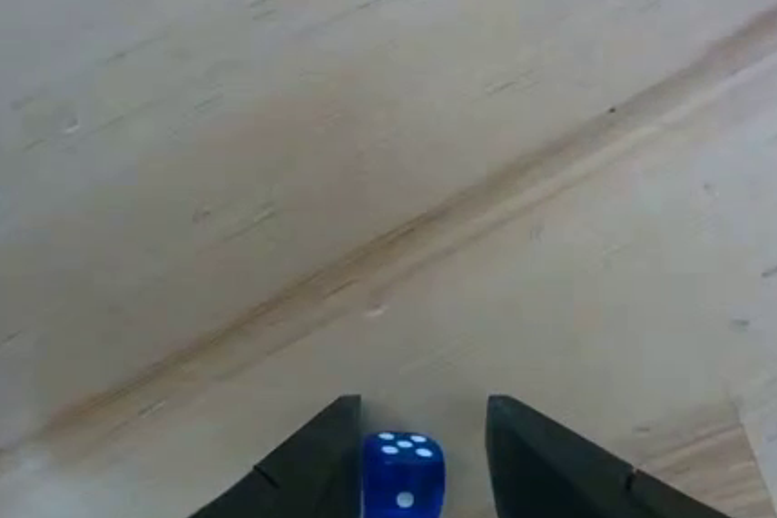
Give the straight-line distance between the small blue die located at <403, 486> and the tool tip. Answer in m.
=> 0.014 m
